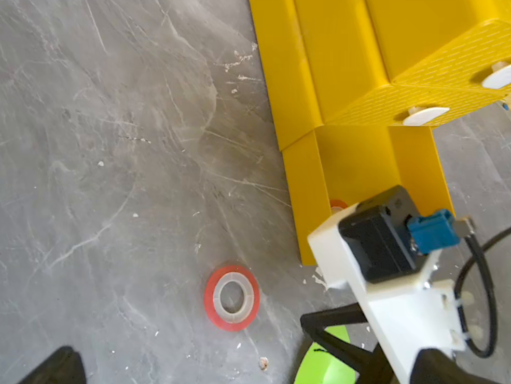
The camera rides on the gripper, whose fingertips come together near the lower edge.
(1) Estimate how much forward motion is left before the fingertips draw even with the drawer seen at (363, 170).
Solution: Around 0.329 m forward.
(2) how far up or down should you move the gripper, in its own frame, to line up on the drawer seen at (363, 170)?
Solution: Go 0.110 m down.
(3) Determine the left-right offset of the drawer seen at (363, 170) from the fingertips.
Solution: It's 0.153 m right.
